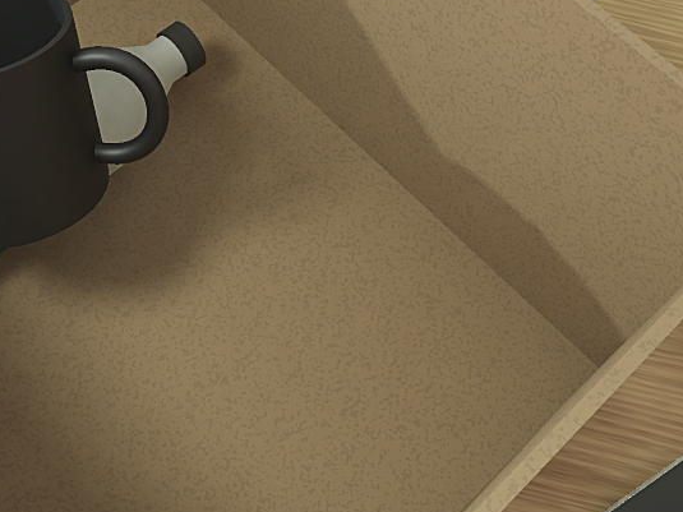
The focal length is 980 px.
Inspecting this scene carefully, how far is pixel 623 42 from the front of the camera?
379 millimetres

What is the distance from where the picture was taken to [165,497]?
19.79 inches

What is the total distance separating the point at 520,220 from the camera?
0.52 m

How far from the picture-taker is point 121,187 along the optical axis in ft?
1.89

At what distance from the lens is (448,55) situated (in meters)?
0.47

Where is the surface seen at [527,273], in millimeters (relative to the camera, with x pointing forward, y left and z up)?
(547, -103, -10)

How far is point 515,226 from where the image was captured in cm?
52.5

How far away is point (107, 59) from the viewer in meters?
0.42

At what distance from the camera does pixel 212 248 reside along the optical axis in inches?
22.20

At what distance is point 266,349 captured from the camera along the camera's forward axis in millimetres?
541

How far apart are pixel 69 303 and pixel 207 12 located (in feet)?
0.71

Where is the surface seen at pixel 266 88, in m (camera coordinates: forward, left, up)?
(0.613, 0.047, 0.105)

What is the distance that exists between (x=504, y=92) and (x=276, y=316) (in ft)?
0.60

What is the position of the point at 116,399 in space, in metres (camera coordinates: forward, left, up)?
(0.522, 0.119, -0.076)
